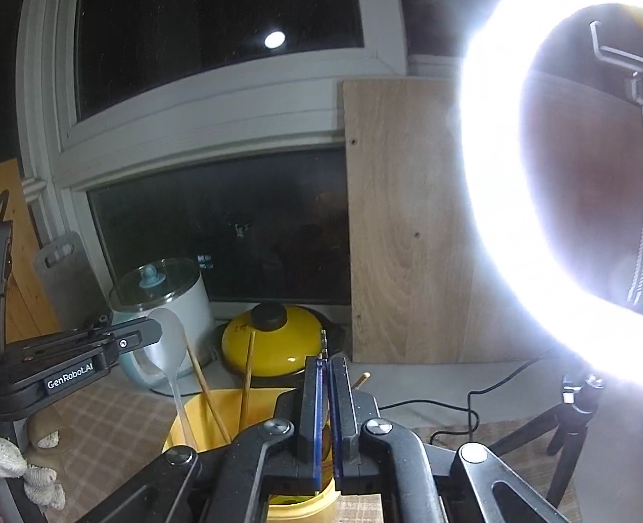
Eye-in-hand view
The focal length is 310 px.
Which of the translucent white plastic spoon near x=170, y=335 and the surface at x=239, y=456 is the camera farther from? Reply in plain English. -> The translucent white plastic spoon near x=170, y=335, by depth.
Which of the surface at x=537, y=101 and the surface at x=277, y=206 is the camera farther from? Reply in plain English. -> The surface at x=277, y=206, by depth.
Which of the surface at x=479, y=460 and the surface at x=507, y=84 is the camera farther from? Reply in plain English. -> The surface at x=507, y=84, by depth.
Depth estimate for the surface at x=140, y=106, please. Report lengths in cm. Reply in plain English. -> The surface at x=140, y=106 sits about 42.0 centimeters away.
From the viewpoint of this shot, is the surface at x=324, y=67 under 20 centimeters away? -> nope
Estimate, in the real 3D scene, the distance from the translucent white plastic spoon near x=170, y=335 to the surface at x=239, y=456. Report lengths in cm. Reply in plain English. -> Approximately 22.1 centimeters.
